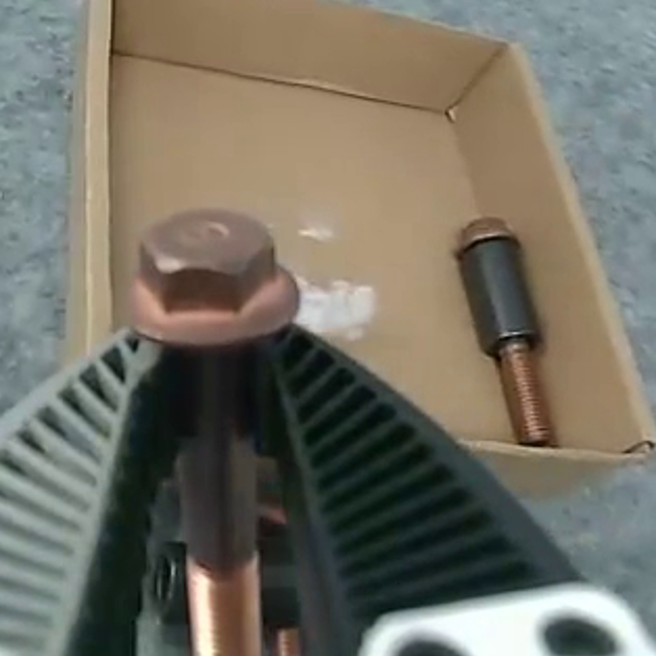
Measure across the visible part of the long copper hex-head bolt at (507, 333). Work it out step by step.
Actual size ≈ 2.0 cm
Edge pixels: (479, 340), (538, 326)
Size in the image = √((538 - 479)² + (340 - 326)²) = 61 px
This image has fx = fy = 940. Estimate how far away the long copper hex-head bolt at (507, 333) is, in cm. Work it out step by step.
Depth = focal length × actual size / size in the image = 940 × 2.0 / 61 = 30.8 cm
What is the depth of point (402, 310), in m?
0.317
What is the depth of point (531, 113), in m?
0.344
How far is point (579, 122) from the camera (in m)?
0.426
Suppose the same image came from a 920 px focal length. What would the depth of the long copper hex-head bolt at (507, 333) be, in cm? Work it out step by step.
Depth = focal length × actual size / size in the image = 920 × 2.0 / 61 = 30.2 cm
